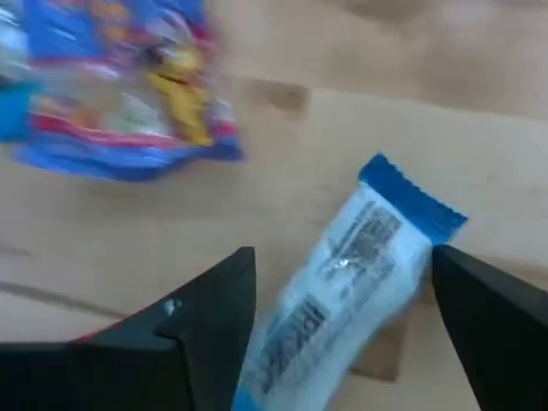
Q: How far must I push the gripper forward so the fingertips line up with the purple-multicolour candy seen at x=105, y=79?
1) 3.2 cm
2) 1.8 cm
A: 1
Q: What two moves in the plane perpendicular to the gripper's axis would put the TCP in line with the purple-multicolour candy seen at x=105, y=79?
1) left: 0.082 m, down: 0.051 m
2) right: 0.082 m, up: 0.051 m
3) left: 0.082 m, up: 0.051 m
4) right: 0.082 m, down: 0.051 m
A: 3
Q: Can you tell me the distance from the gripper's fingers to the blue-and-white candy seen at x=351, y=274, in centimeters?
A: 0.4 cm.
